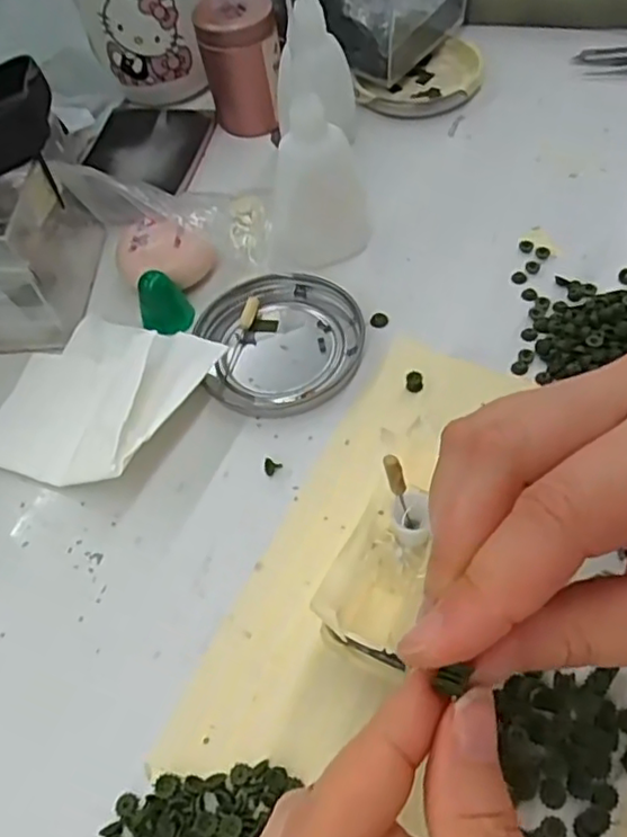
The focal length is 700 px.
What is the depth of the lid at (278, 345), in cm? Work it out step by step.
Endpoints: (192, 331), (365, 331)
Actual size ≈ 8.0 cm
Size in pixels = 365 − 192 = 173 px
Depth = focal length × actual size ÷ size in pixels = 700 × 8.0 ÷ 173 = 32.4 cm
